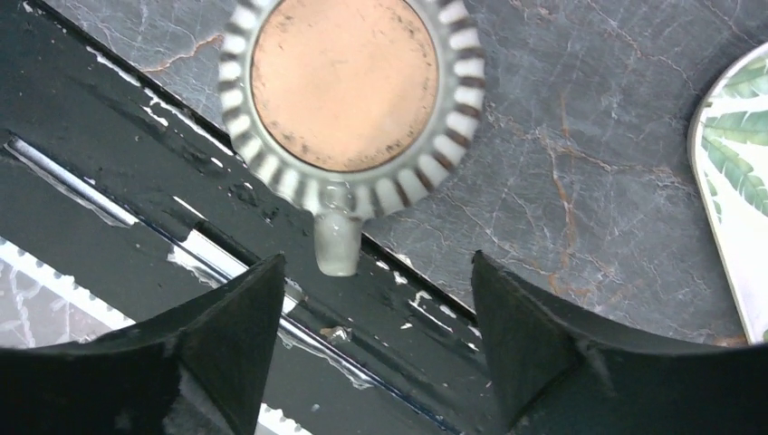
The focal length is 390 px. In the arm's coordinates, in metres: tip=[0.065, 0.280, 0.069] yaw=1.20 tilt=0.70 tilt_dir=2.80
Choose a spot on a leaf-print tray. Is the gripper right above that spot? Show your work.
Leaf-print tray: at (729, 124)
Spot straight below the gripper: (382, 227)
Gap right in the picture ≈ 0.174 m
Gap up in the picture ≈ 0.054 m
Picture right, in the arm's axes = (cos(yaw), sin(yaw)) = (cos(1.20), sin(1.20)) = (0.362, 0.932)
Picture up, in the arm's axes = (-sin(yaw), cos(yaw)) = (-0.932, 0.362)
Move = gap right · picture right + gap up · picture up = 0.174 · (0.362, 0.932) + 0.054 · (-0.932, 0.362) = (0.013, 0.182) m
Goal = tip + move = (0.065, 0.280) + (0.013, 0.182) = (0.078, 0.462) m
Length of the move = √(0.013² + 0.182²) = 0.182 m
Lined up (within 0.02 m)? 0.182 ≥ 0.02, so no
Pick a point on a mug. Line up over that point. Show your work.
Mug: at (353, 74)
Spot straight below the gripper: (382, 227)
Gap right in the picture ≈ -0.007 m
Gap up in the picture ≈ 0.065 m
Picture right, in the arm's axes = (cos(yaw), sin(yaw)) = (cos(1.20), sin(1.20)) = (0.362, 0.932)
Picture up, in the arm's axes = (-sin(yaw), cos(yaw)) = (-0.932, 0.362)
Move = gap right · picture right + gap up · picture up = -0.007 · (0.362, 0.932) + 0.065 · (-0.932, 0.362) = (-0.063, 0.017) m
Goal = tip + move = (0.065, 0.280) + (-0.063, 0.017) = (0.002, 0.297) m
Length of the move = √((-0.063)² + 0.017²) = 0.065 m
Already lined up (within 0.02 m)? 0.065 ≥ 0.02, so no
